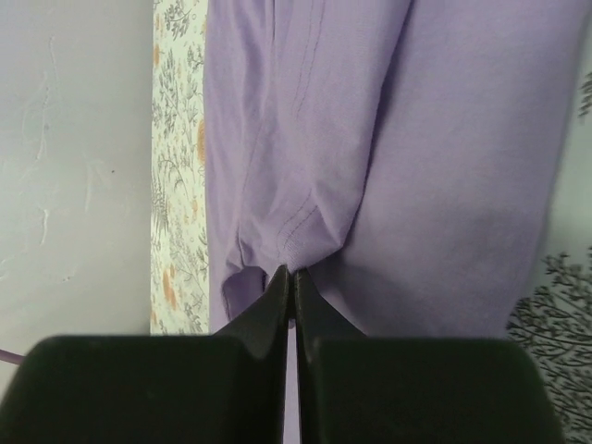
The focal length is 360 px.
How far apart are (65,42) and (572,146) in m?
0.557

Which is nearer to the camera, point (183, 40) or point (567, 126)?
point (567, 126)

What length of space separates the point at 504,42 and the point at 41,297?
0.684 meters

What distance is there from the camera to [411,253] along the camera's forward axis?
0.379 ft

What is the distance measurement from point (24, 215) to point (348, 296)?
1.807 ft

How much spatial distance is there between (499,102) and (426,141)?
22 mm

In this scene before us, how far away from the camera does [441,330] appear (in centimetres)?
11.0

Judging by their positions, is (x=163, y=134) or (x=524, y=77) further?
(x=163, y=134)

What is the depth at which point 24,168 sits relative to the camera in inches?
19.23

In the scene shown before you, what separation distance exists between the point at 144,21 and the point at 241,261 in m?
0.454

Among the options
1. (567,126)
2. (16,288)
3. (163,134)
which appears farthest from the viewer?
(16,288)

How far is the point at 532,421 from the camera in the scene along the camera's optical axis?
3.0cm

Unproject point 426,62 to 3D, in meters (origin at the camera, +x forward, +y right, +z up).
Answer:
(0.104, 0.038, 0.047)

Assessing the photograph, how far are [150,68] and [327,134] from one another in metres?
0.478

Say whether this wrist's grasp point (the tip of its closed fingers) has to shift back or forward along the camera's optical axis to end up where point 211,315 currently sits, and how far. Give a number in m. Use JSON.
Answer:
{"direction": "forward", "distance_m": 0.161}

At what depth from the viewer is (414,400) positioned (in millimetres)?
31

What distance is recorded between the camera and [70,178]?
1.711 ft

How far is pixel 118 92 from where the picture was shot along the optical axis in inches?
19.88

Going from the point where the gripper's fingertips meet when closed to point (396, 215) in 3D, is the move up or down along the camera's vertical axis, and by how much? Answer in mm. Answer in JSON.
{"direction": "up", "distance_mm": 22}

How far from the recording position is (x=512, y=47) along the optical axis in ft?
0.278

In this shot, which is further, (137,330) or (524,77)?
(137,330)

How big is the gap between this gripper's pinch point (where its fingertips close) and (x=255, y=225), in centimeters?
3.7

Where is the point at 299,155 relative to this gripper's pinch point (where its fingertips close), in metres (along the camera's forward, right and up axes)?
(0.003, 0.003, 0.048)

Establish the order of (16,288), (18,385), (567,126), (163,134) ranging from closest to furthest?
1. (18,385)
2. (567,126)
3. (163,134)
4. (16,288)

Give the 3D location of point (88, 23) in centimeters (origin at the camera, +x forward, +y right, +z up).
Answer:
(45.8, -26.5, 25.8)

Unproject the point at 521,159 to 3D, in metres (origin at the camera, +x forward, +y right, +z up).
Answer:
(0.087, 0.054, 0.016)

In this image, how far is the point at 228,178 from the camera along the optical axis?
22.3cm
